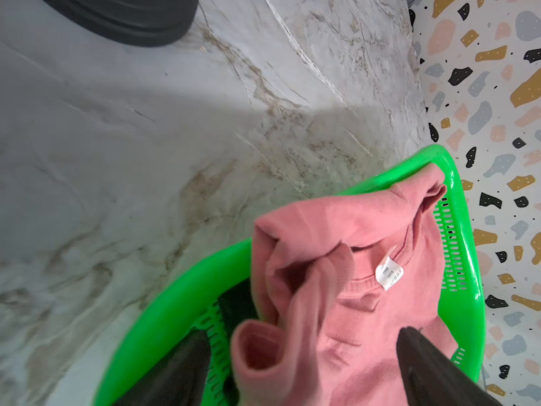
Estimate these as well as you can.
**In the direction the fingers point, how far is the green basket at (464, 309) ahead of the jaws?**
156 millimetres

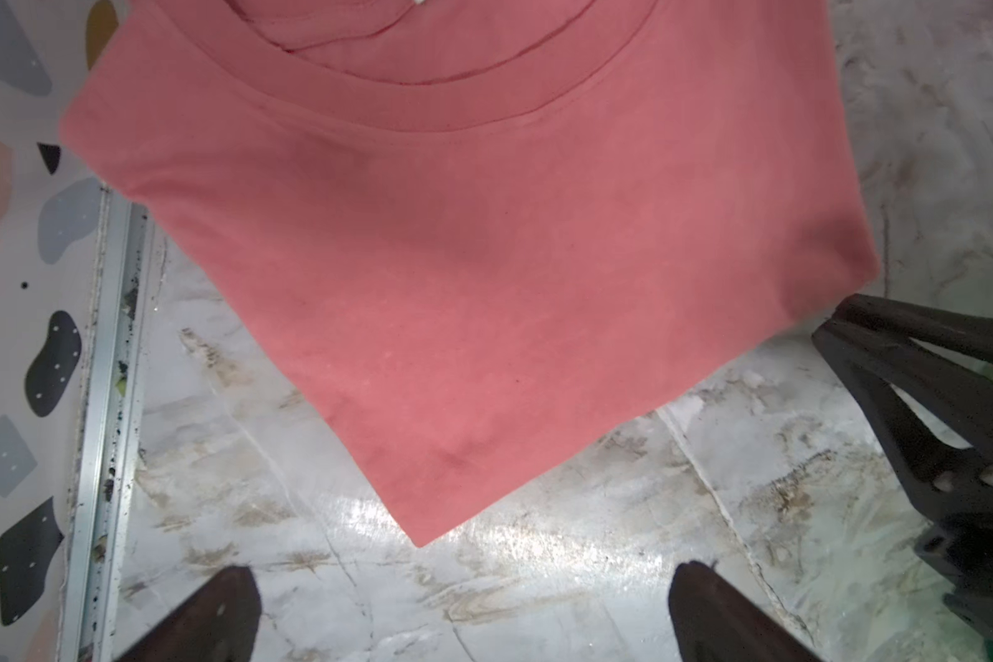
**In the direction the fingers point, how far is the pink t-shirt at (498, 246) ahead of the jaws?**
112 millimetres

